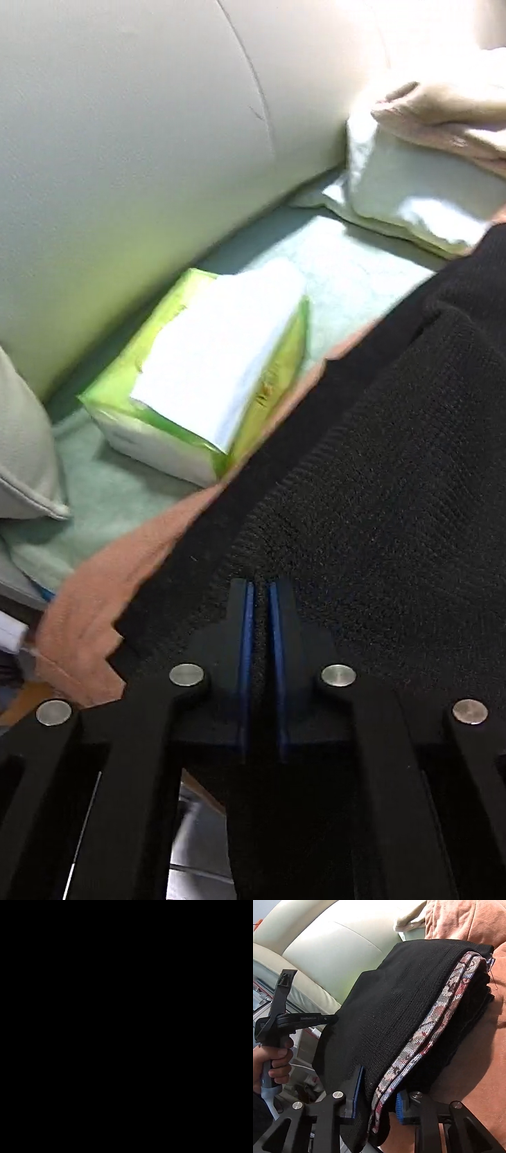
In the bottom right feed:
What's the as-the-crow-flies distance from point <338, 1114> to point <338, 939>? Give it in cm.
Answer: 54.0 cm
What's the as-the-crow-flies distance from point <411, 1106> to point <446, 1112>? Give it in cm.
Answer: 2.1 cm
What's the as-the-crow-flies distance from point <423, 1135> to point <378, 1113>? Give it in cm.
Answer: 4.6 cm
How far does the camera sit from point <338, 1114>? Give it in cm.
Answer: 6.1 cm
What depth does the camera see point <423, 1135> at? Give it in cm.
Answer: 4.3 cm
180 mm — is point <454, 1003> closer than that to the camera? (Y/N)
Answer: Y
